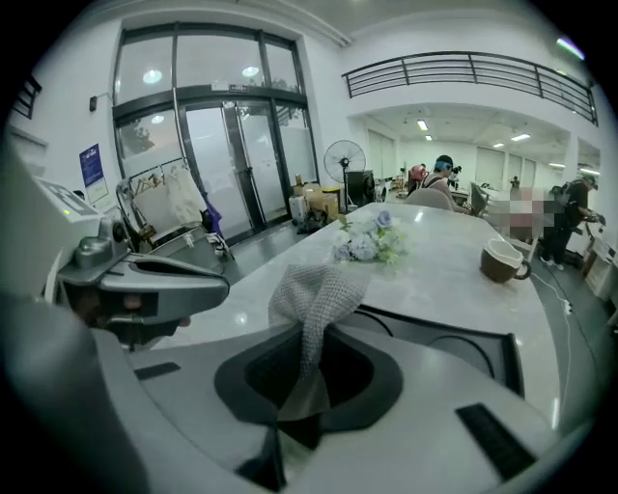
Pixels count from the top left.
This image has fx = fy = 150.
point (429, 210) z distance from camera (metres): 0.58
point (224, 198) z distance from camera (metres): 2.07
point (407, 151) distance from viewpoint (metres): 3.98
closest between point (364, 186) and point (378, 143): point (364, 186)
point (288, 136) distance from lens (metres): 2.44
